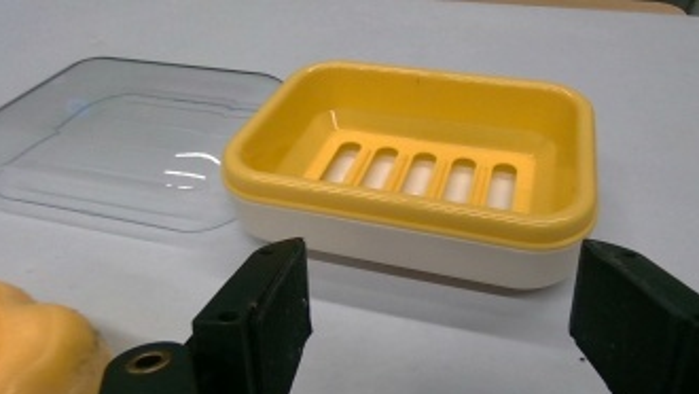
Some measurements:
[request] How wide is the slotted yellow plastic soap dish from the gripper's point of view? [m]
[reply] 0.126 m
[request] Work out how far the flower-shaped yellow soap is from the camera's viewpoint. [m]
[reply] 0.113 m
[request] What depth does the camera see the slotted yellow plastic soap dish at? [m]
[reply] 0.203 m
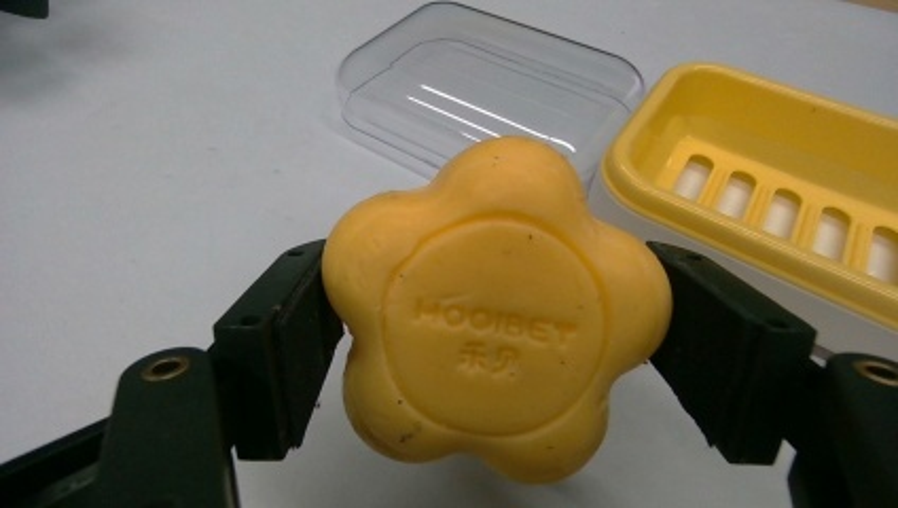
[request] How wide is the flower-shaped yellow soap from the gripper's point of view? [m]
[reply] 0.052 m
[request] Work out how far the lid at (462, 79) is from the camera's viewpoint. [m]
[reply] 0.245 m
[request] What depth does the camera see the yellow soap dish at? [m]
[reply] 0.191 m
